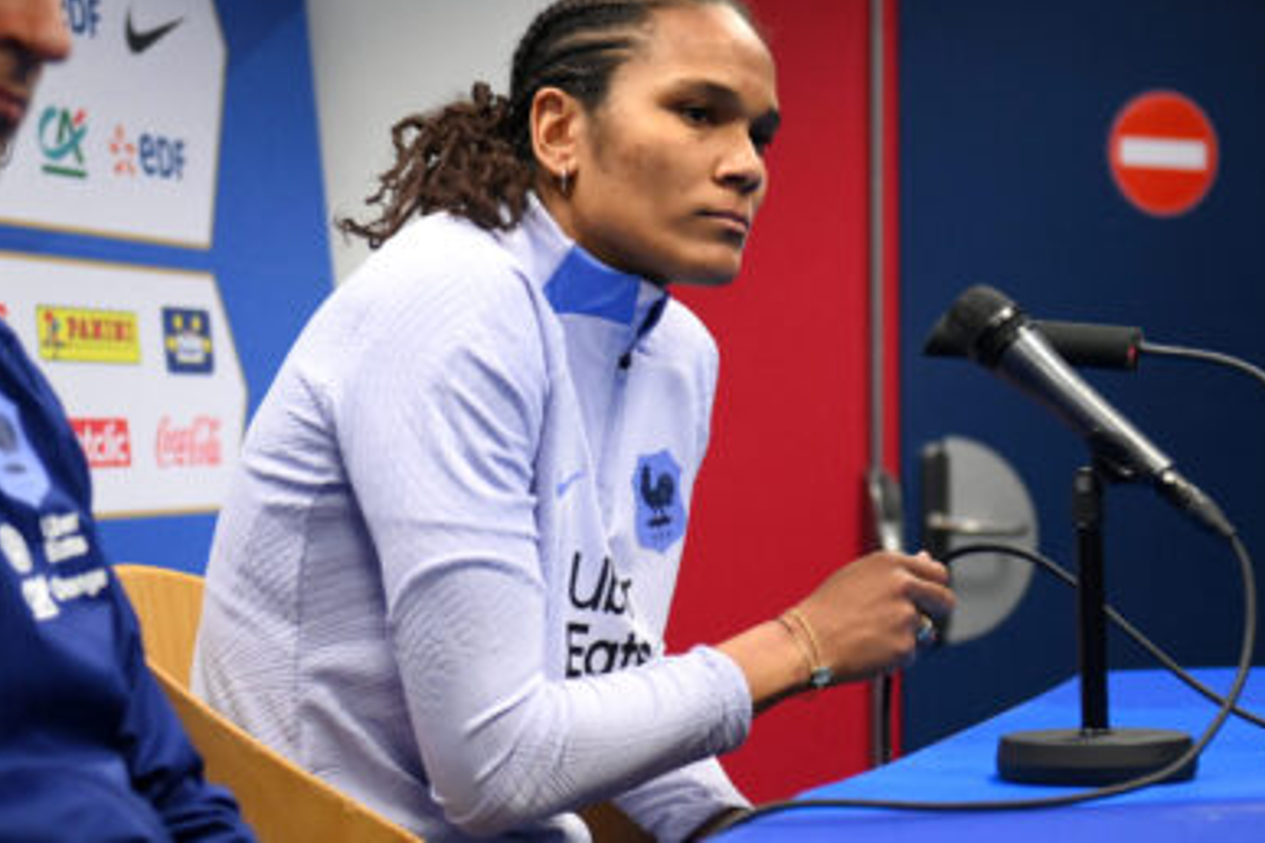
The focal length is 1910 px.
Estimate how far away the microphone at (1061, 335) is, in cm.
164.3
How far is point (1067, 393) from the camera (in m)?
1.58
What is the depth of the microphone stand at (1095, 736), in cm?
146.4
